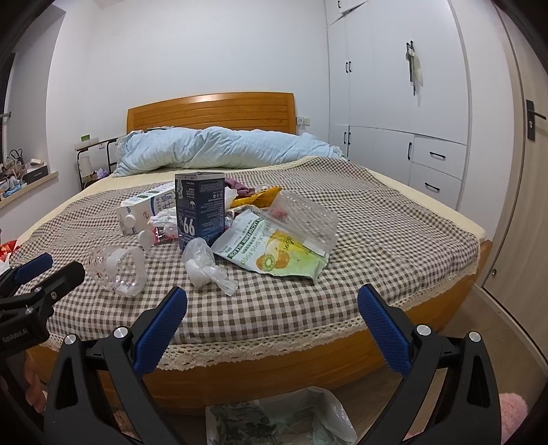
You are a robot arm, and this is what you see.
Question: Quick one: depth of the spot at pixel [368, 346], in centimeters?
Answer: 31.7 cm or so.

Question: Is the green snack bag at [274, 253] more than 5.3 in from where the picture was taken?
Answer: yes

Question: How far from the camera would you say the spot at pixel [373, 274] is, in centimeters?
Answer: About 30.1 cm from the camera.

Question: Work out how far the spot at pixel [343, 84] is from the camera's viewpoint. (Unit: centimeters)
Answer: 171.2 cm.

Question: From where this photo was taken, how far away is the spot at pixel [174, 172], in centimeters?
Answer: The depth is 110.0 cm.

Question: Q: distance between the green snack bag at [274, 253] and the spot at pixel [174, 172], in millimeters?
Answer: It's about 1029 mm.

